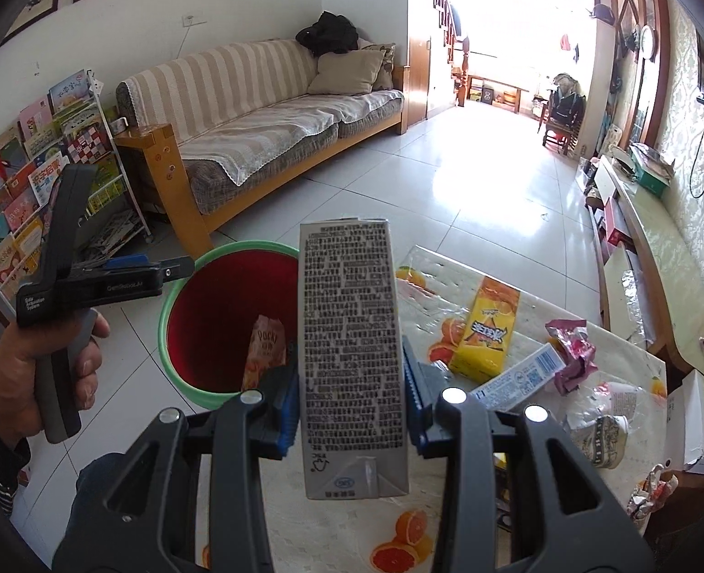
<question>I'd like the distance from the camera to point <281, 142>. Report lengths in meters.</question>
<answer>1.033 meters</answer>
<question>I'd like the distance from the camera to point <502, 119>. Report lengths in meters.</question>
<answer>2.742 meters</answer>
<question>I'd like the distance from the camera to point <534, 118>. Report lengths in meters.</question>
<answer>3.018 meters</answer>
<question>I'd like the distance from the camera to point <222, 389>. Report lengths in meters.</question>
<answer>0.401 meters</answer>
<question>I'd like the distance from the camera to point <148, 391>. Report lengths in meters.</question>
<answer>0.680 meters</answer>
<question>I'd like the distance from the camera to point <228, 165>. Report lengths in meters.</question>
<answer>0.881 meters</answer>
